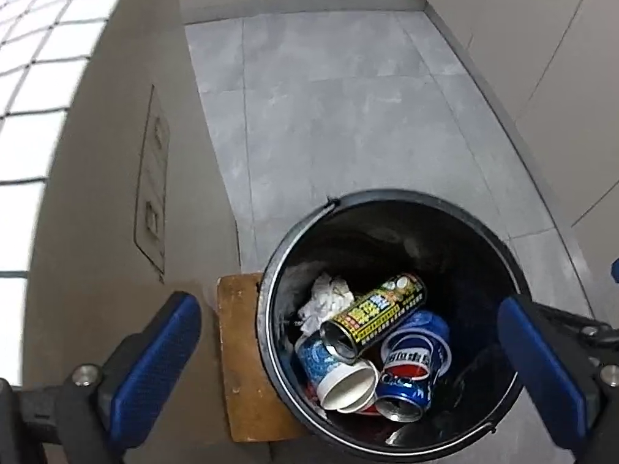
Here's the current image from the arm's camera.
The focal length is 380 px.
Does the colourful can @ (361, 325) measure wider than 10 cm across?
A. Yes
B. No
B
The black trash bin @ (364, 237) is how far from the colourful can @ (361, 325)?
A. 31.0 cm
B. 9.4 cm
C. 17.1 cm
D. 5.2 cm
B
